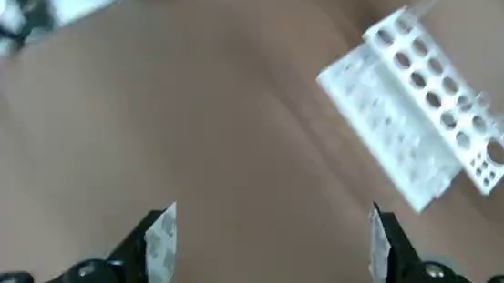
How big is the sideways gap from the hand to the white rack located at (424,123), and which way (mm)?
Answer: Around 186 millimetres to the right.
what is distance of the white rack located at (424,123) to the camera
(in mm)
Answer: Looks like 494 millimetres.
